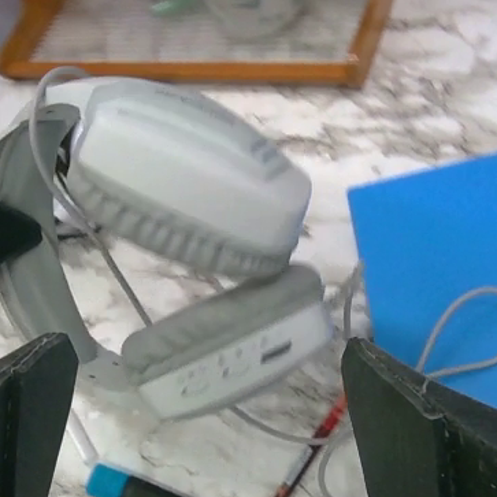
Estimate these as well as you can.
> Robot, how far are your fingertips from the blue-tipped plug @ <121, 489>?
0.309 m
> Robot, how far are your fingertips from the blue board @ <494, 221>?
0.346 m
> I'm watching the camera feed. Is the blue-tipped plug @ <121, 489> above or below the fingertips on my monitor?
below
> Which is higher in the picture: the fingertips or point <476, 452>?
the fingertips
